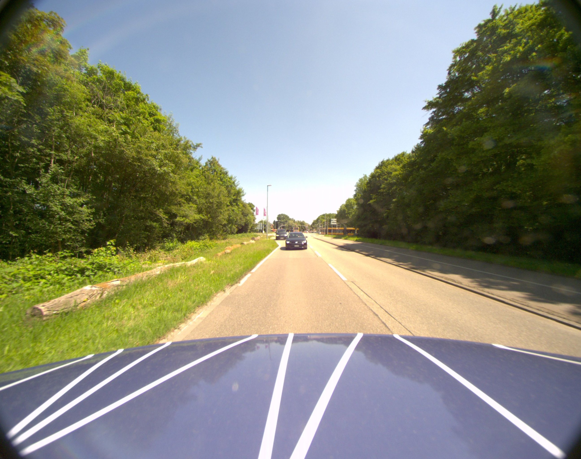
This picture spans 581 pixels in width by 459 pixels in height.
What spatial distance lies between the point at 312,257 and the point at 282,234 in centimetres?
2224

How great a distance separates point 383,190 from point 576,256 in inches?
1096

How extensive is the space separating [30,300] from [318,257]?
1032 centimetres

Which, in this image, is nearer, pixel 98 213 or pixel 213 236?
pixel 98 213

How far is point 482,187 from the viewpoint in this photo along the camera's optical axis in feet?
35.3

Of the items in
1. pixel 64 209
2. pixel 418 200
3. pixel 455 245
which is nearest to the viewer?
pixel 64 209

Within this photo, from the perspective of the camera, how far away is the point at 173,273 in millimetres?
6452

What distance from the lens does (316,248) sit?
17.8m

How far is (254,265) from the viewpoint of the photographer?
931 cm

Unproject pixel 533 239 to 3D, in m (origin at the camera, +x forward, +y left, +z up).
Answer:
(12.13, -14.36, -0.47)

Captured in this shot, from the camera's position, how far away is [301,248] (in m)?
17.8

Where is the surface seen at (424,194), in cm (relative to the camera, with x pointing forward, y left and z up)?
(2072, -1346, 376)

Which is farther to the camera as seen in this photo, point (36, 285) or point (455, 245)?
point (455, 245)

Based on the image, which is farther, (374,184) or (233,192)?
(374,184)

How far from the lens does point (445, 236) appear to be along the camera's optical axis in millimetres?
20680

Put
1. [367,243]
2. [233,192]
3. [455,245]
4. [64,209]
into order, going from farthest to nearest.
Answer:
1. [233,192]
2. [367,243]
3. [455,245]
4. [64,209]

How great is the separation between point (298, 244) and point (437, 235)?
15.5 m

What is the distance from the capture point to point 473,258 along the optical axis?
35.0 feet

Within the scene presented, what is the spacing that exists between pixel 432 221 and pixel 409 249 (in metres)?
6.45

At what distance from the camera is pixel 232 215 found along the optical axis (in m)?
30.5

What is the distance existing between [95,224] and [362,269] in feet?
43.5

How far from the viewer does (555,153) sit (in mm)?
6622

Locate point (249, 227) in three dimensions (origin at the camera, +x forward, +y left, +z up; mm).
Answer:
(45929, 9506, 932)
